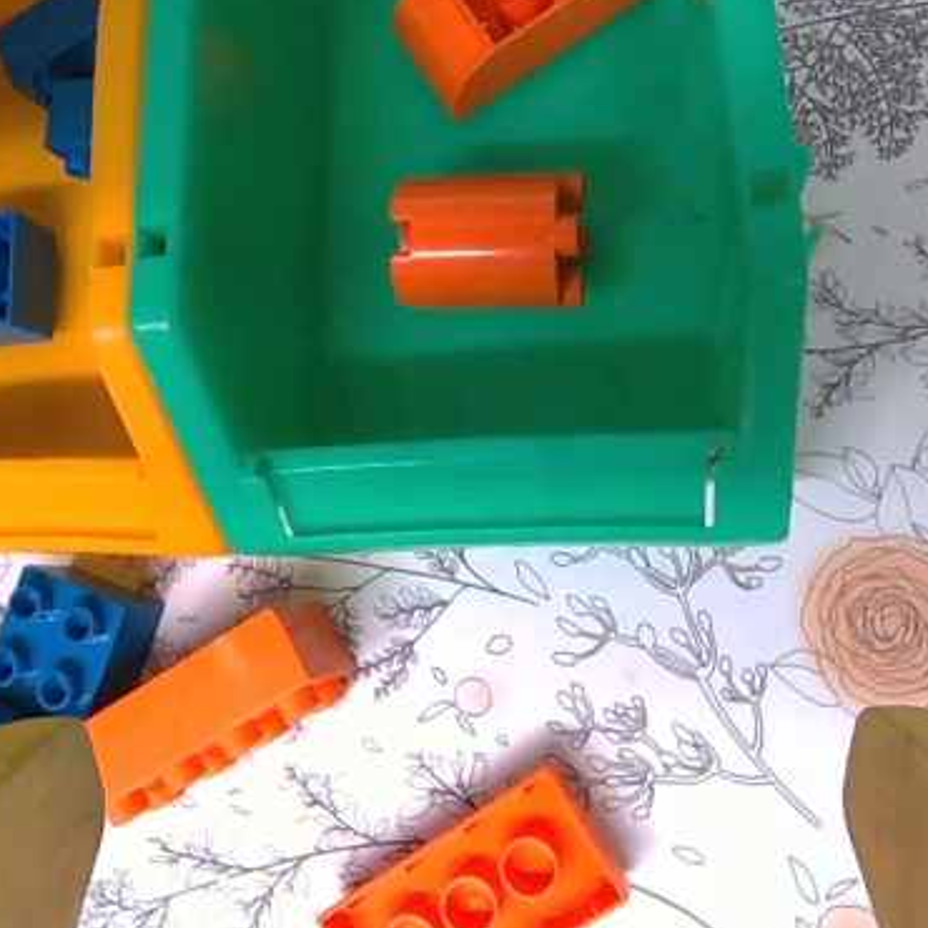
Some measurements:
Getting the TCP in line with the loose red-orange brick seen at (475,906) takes 0.1 inches to the right and 4.9 inches down.
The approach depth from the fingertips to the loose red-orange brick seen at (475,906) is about 3.0 inches.
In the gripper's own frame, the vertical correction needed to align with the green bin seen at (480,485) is 1.2 inches down.
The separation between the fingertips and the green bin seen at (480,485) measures 4.3 inches.
